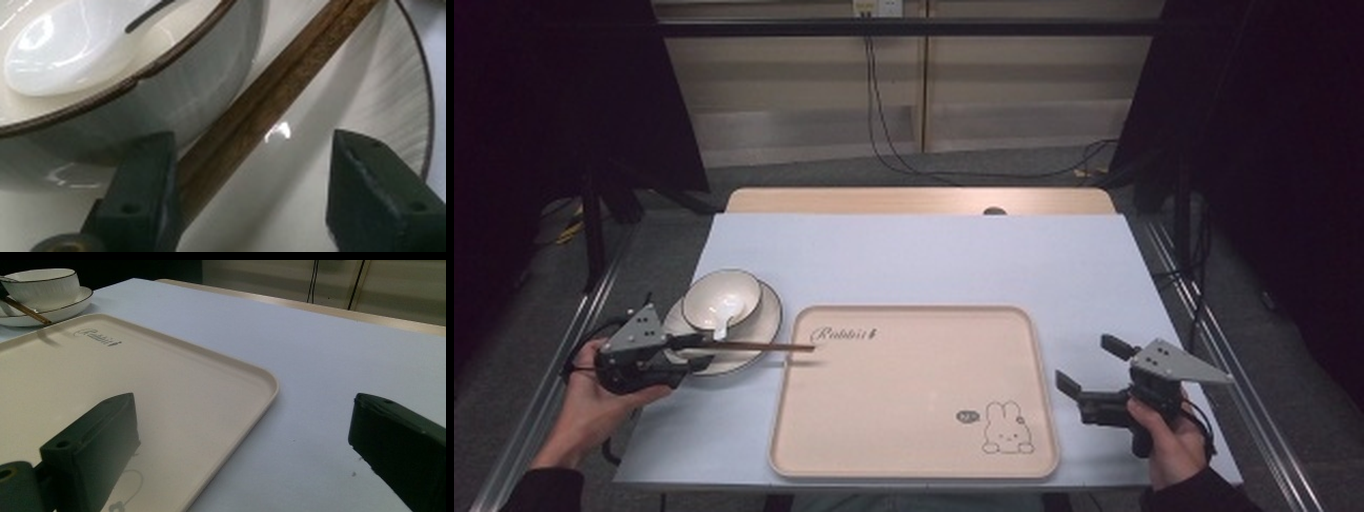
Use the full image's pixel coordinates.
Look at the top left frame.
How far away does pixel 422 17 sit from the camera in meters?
0.183

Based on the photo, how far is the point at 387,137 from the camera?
137mm

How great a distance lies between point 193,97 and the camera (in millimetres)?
106

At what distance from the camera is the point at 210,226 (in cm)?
14.6

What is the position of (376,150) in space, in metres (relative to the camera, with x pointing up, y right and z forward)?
(-0.005, 0.029, 0.091)

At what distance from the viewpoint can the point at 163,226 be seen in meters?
0.078

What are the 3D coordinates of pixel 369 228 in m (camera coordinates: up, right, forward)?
(-0.017, 0.024, 0.081)

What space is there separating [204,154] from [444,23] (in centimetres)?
12.1

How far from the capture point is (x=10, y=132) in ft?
0.297

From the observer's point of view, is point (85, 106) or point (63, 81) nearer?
point (85, 106)

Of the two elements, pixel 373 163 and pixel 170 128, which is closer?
pixel 373 163

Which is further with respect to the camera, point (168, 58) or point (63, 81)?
point (63, 81)

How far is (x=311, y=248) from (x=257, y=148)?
38 millimetres

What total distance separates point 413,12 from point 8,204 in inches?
6.33

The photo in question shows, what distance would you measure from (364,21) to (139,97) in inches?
3.59

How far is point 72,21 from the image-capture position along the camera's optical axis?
16.2cm

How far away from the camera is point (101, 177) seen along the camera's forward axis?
113mm
